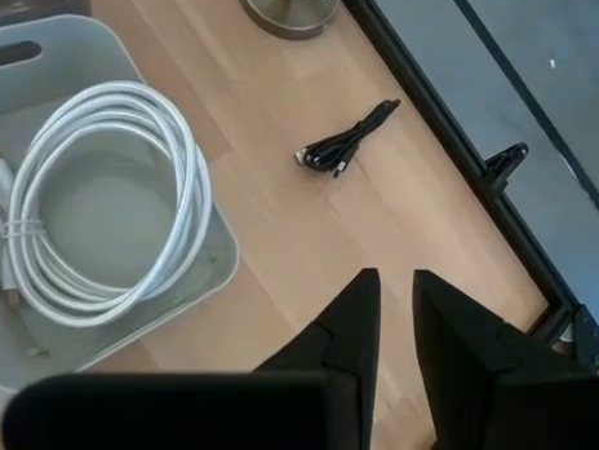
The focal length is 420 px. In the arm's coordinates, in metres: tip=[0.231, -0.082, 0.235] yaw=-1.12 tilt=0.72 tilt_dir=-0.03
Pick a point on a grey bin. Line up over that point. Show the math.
Grey bin: pixel (107, 198)
Going straight down, the gripper lands at: (254, 318)
Error right in the image: about -0.114 m
Error up in the image: about 0.084 m
Image right, in the arm's axes = (cos(yaw), sin(yaw)) = (cos(-1.12), sin(-1.12)) = (0.436, -0.900)
Image up, in the arm's axes = (-sin(yaw), cos(yaw)) = (0.900, 0.436)
Move = error right * image right + error up * image up = -0.114 * (0.436, -0.900) + 0.084 * (0.900, 0.436) = (0.026, 0.139) m
Target = tip + move = (0.231, -0.082) + (0.026, 0.139) = (0.257, 0.057) m
Length of the move = sqrt(0.026^2 + 0.139^2) = 0.141 m
Lined up before the move (within 0.02 m)? 0.141 >= 0.02, so no
